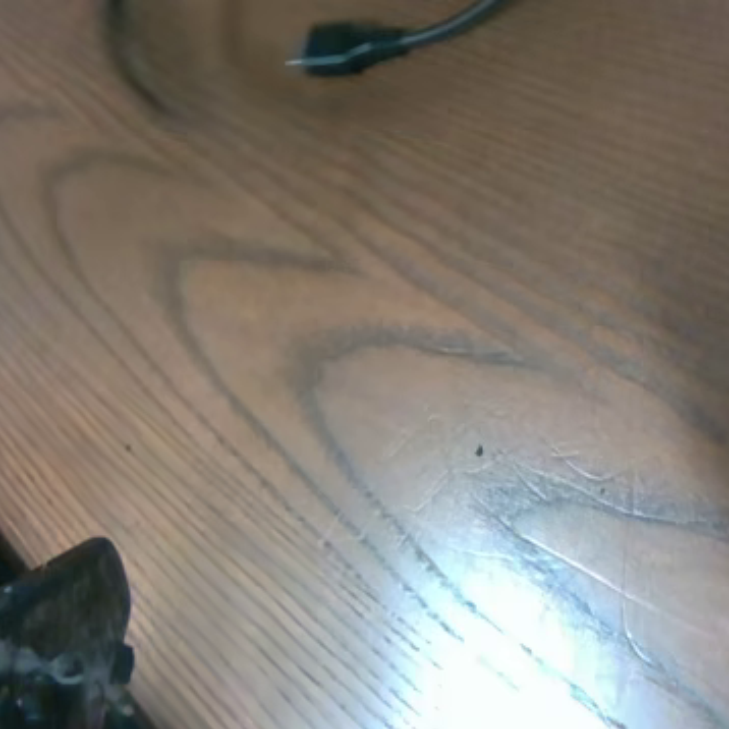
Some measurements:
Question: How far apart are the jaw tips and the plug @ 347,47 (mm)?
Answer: 244

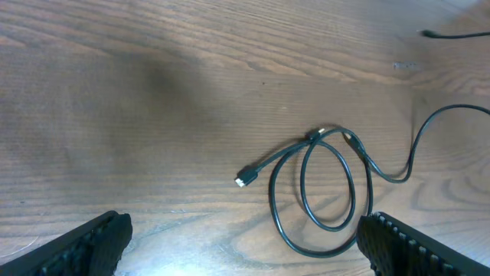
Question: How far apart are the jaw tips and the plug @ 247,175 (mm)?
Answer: 200

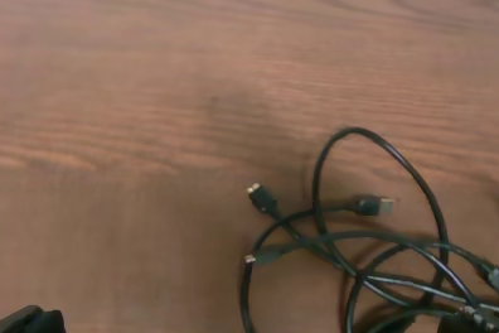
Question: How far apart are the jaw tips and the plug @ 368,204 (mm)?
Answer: 263

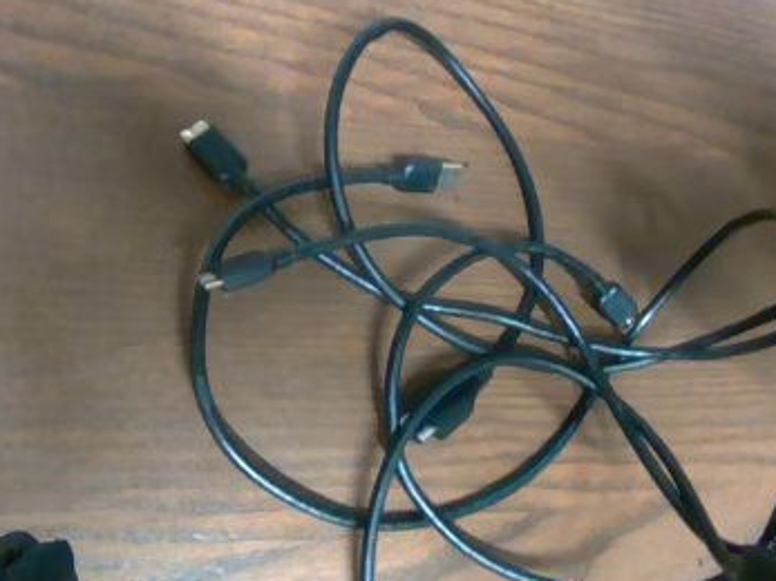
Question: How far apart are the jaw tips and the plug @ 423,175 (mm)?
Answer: 247

